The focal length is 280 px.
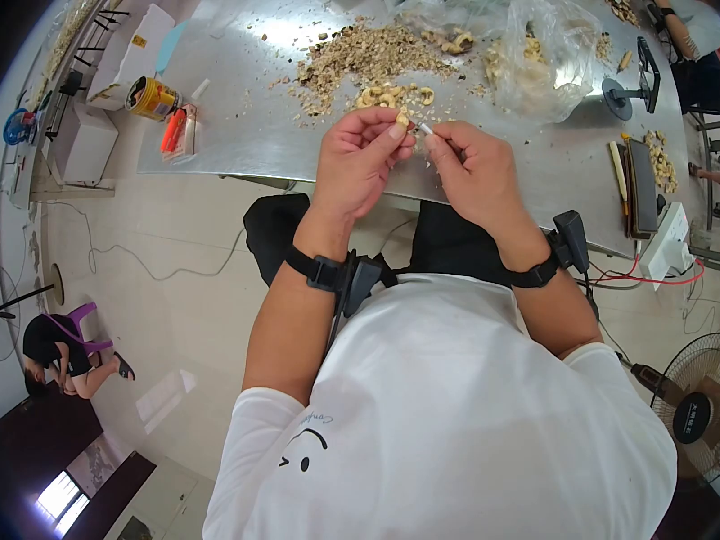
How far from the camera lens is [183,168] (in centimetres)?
36.6

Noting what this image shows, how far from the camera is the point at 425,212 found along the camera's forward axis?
0.489 metres

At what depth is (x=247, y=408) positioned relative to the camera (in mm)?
257

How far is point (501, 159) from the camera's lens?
8.67 inches

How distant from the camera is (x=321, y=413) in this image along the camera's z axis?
0.712ft

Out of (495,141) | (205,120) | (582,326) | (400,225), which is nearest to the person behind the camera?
(495,141)

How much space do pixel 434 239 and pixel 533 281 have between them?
206mm

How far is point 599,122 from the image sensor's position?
28.2 cm

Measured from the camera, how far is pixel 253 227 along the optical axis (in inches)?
21.54

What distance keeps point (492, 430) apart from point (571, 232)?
0.219m

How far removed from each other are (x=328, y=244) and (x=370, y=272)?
2.51 inches

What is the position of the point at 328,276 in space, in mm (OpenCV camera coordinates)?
(-35, 7, 308)

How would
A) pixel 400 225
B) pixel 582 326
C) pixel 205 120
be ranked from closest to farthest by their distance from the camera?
pixel 582 326 → pixel 205 120 → pixel 400 225

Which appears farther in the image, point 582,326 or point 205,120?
point 205,120

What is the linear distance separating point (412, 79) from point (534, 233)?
263mm

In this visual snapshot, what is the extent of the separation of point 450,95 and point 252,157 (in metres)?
0.290

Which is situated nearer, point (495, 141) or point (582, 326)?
point (495, 141)

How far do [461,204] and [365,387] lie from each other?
199 mm

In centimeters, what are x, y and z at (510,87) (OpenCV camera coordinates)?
(16.6, -20.8, 22.7)

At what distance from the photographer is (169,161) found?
1.158ft

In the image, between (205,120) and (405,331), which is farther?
(205,120)

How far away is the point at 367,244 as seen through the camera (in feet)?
3.518

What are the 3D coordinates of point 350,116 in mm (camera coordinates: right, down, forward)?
(-13, -165, 264)
